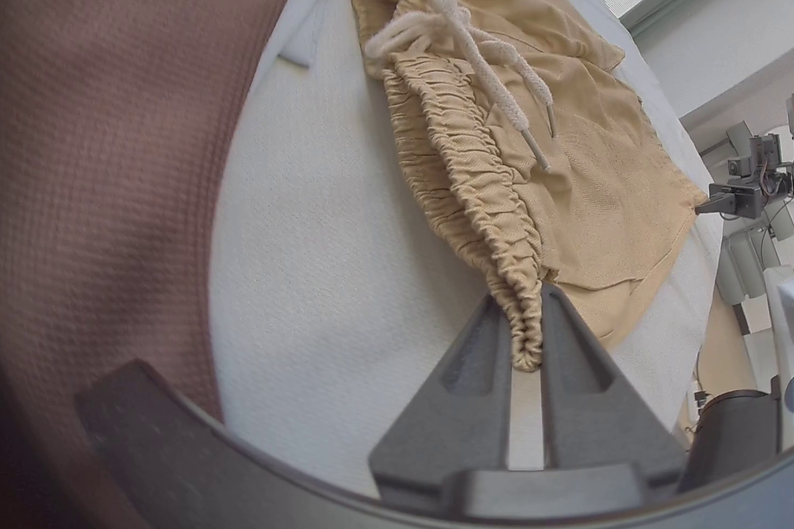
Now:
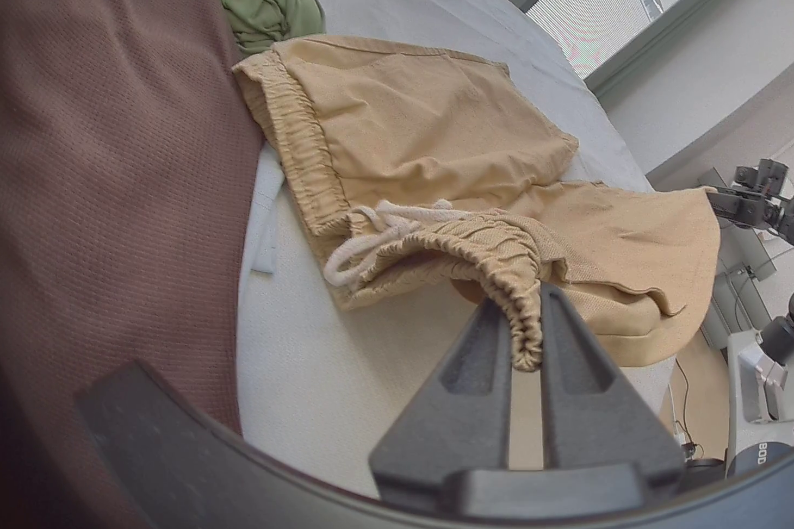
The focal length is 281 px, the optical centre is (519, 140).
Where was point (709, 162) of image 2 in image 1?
[739, 115]
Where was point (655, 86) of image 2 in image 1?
[687, 34]
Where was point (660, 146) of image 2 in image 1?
[690, 96]
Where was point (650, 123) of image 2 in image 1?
[681, 71]
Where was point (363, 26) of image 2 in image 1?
out of view
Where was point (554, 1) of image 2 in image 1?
out of view
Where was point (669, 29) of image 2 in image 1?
out of view
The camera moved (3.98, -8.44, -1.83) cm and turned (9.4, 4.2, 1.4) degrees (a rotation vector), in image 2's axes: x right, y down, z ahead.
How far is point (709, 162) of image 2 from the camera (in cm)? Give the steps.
Match in image 1: (739, 115)
Lens distortion: too large to triangulate
Depth ≈ 228.2 cm
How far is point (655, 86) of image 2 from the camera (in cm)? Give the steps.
Match in image 1: (687, 34)
Lens distortion: too large to triangulate
Depth ≈ 204.0 cm
